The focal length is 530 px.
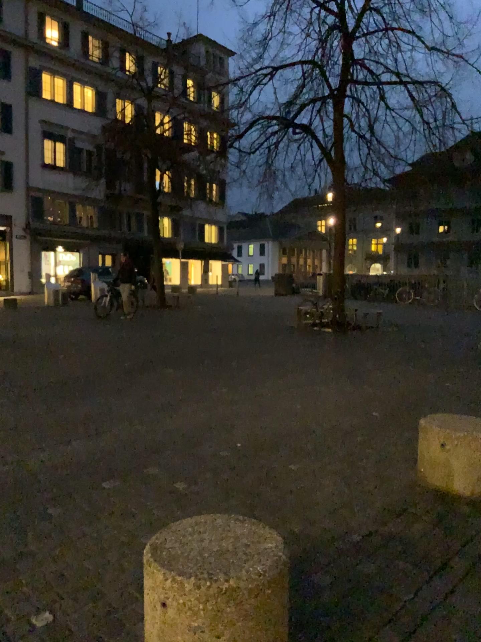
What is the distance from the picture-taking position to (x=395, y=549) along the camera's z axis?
2.67 m

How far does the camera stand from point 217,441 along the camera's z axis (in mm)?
4324

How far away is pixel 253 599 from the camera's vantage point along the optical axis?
167cm

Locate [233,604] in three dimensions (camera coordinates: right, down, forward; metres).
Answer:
(-0.02, 0.89, 1.64)

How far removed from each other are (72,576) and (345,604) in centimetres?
118

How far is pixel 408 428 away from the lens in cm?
473

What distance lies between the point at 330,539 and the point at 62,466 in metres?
1.89

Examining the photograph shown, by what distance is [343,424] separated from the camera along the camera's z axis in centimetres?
486

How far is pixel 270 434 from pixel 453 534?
1.94 m

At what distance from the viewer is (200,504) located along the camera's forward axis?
122 inches

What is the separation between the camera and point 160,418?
4.93 m

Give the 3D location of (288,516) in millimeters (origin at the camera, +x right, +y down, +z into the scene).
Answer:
(275, 1144, 3014)

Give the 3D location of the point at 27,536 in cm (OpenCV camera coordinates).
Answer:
(-106, 111, 267)

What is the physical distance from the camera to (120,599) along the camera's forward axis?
218cm

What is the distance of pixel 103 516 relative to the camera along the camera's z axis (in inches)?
115
